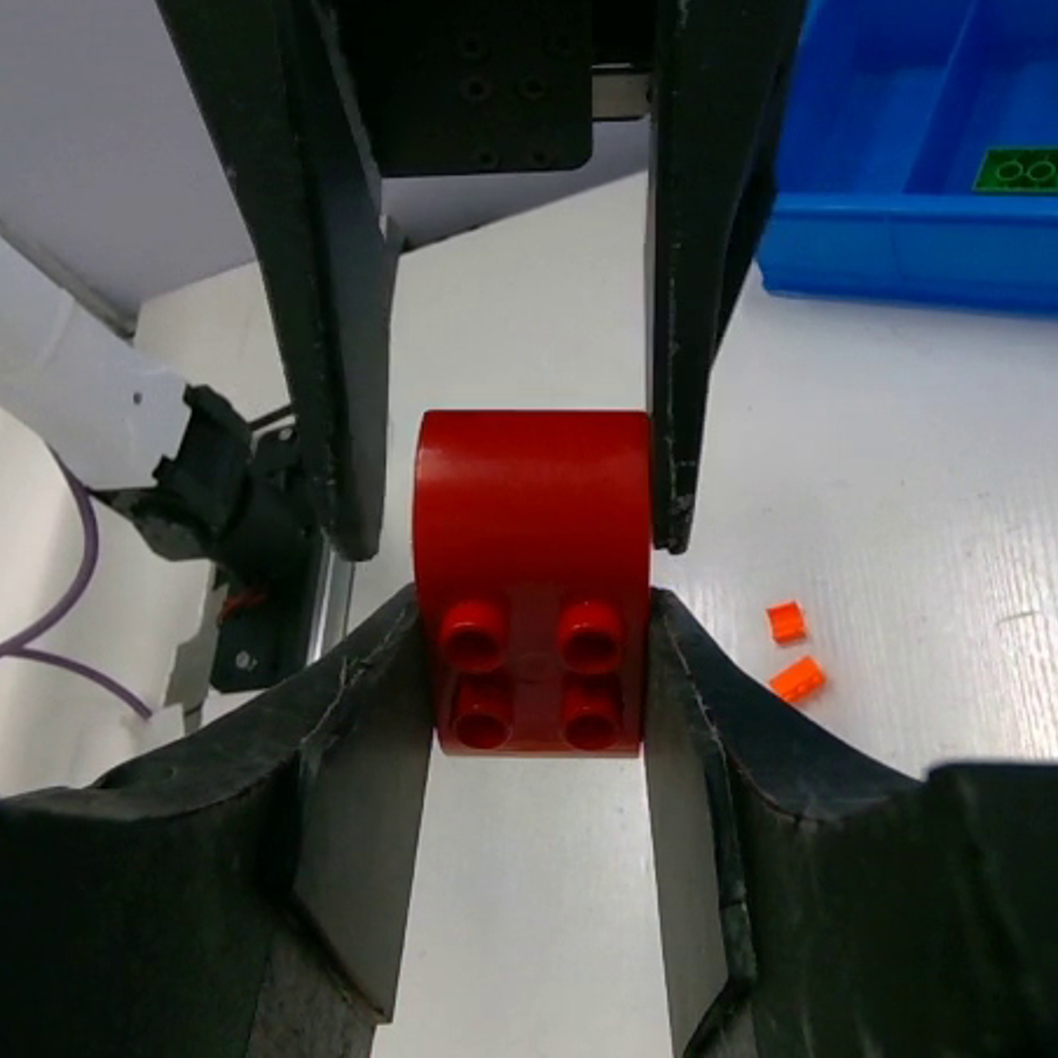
(1) If the gripper always grabs whichever remaining object is closest to the camera, would it grab the glossy red arched plastic brick at (532,497) later than the green brick at (1010,169)?
Solution: no
(2) Starting your eye at the green brick at (1010,169) in the image and moving it to the glossy red arched plastic brick at (532,497), does your gaze move left or right?
Solution: left
(3) If the green brick at (1010,169) were stacked directly on top of the glossy red arched plastic brick at (532,497), which way would the green brick at (1010,169) have to shift sideways in the image: left or right?
Solution: left
(4) Suppose a laser rangefinder on the camera measures both. Which reflection returns sooner, the glossy red arched plastic brick at (532,497) or the green brick at (1010,169)?
Solution: the glossy red arched plastic brick
(5) If the screen darkens row by row starting at the bottom, which of the glossy red arched plastic brick at (532,497) or the green brick at (1010,169) goes dark first?
Solution: the glossy red arched plastic brick
